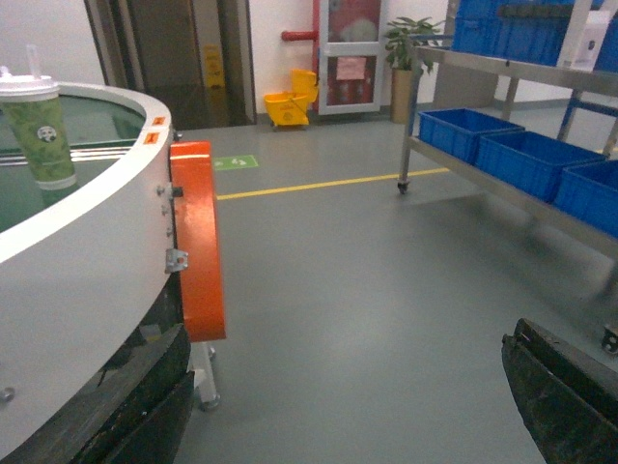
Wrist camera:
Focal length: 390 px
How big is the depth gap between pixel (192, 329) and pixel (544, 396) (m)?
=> 0.728 metres
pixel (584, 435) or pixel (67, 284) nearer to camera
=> Pixel (584, 435)
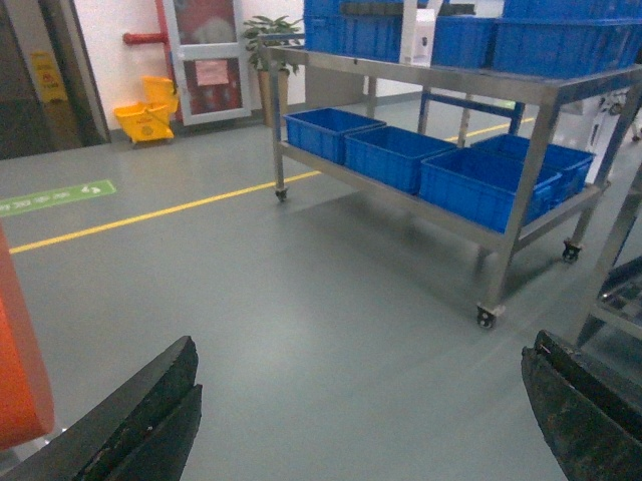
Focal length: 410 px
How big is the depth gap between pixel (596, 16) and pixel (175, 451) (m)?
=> 1.164 metres
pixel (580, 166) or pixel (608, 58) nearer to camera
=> Pixel (608, 58)
